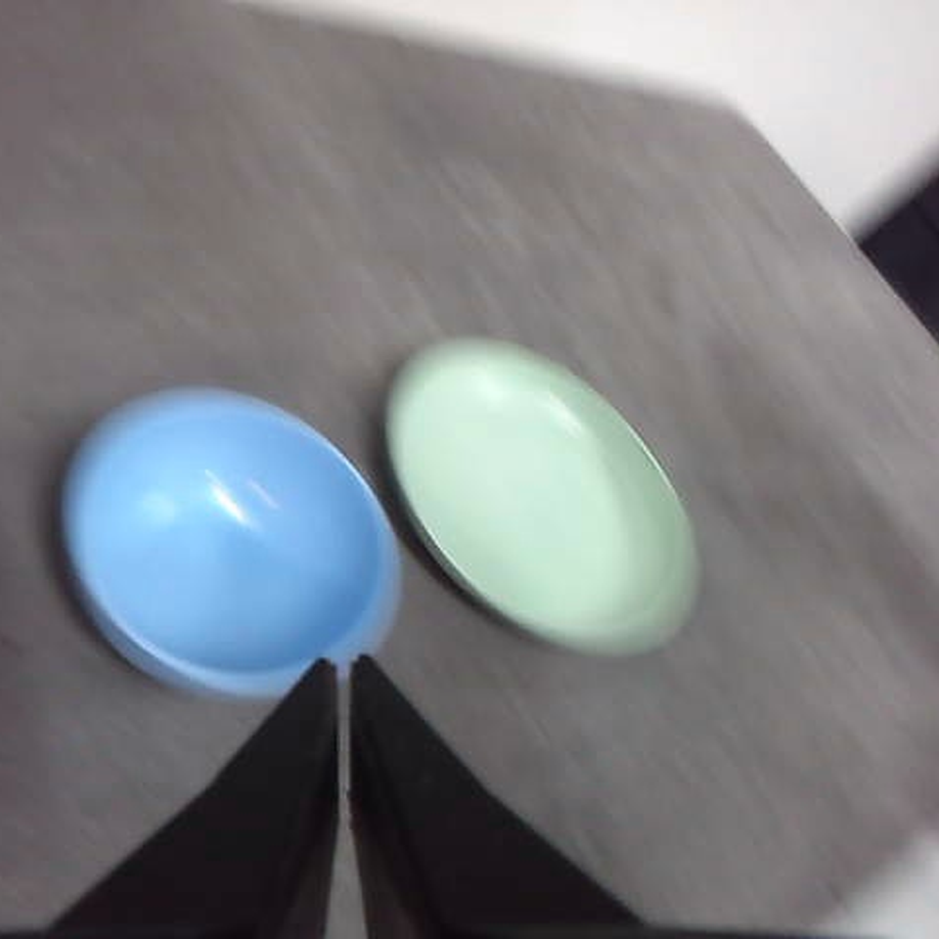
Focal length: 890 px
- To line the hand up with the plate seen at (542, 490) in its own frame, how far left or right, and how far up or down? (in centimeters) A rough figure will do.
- right: 12 centimetres, down: 13 centimetres
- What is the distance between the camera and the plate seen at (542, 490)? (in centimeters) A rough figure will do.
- 53 centimetres
